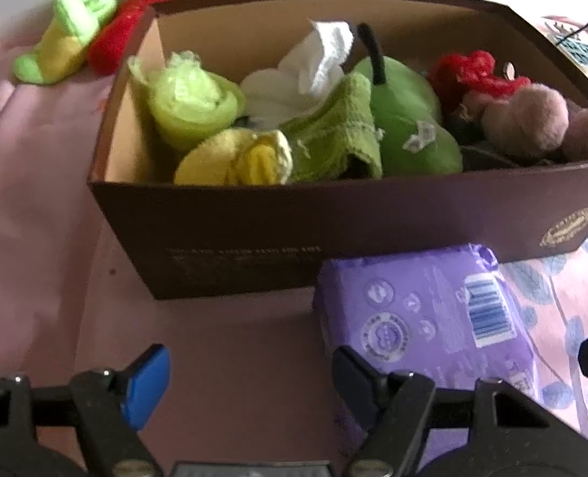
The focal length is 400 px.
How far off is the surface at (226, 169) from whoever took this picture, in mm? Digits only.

209

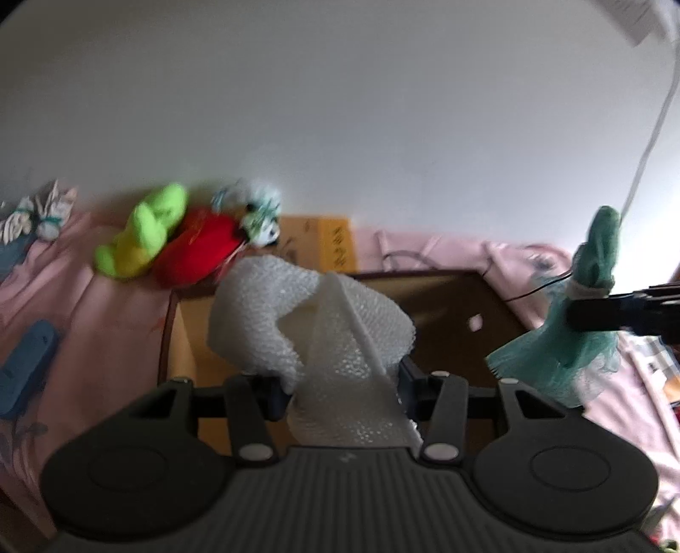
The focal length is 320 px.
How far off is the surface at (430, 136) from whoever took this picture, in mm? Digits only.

479

